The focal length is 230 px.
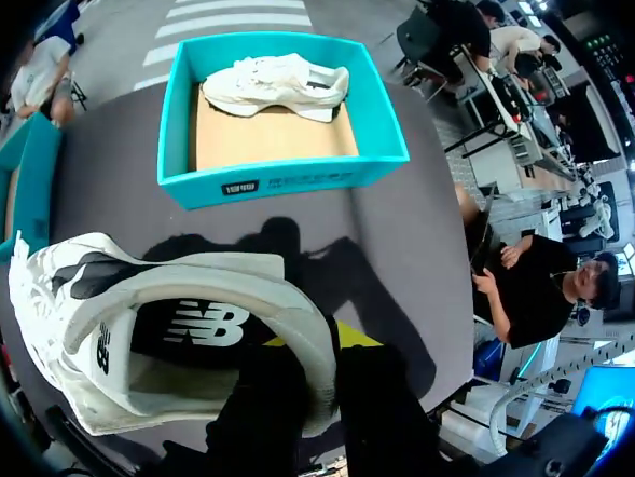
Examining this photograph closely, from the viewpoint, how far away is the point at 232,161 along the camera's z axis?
383 mm

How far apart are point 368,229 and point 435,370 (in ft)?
1.431

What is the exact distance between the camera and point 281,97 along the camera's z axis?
35.2 cm

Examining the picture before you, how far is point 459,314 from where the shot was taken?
0.525 meters

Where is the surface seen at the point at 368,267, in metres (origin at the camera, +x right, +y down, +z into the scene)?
(0.102, 0.058, 0.448)

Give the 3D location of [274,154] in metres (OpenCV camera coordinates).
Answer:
(-0.083, -0.160, 0.409)

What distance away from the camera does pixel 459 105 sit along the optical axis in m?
1.924

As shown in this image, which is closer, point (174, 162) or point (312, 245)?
point (174, 162)

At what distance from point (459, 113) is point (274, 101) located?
253.1cm

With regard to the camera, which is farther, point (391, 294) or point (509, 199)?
point (509, 199)

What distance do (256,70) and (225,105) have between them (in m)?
0.085

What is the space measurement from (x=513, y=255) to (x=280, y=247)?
945mm

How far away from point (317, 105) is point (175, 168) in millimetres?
287

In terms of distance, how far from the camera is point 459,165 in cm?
174.1

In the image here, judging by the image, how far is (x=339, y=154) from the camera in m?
0.450

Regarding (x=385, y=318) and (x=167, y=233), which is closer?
(x=167, y=233)

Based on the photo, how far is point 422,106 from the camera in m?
0.570

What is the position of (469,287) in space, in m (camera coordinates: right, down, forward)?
(0.445, 0.144, 0.548)

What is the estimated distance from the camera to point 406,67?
156.6 cm

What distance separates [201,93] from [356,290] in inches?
21.03

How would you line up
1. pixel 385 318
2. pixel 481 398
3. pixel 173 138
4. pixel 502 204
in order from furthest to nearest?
pixel 502 204, pixel 481 398, pixel 385 318, pixel 173 138

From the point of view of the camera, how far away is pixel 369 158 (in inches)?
12.29

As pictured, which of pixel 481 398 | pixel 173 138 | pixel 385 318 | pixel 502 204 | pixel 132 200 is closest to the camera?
pixel 173 138
